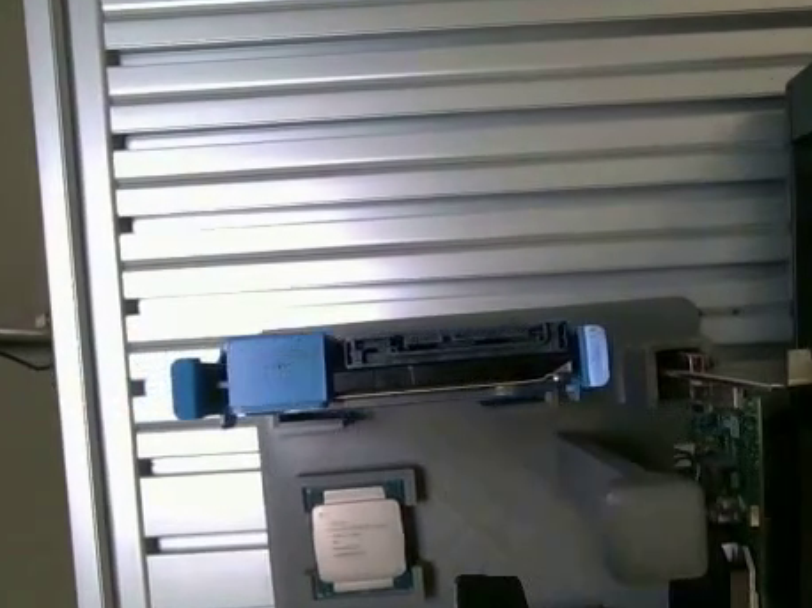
Locate the cpu and estimate the distance from the camera (centimetres).
<357, 541>, 31.8 cm
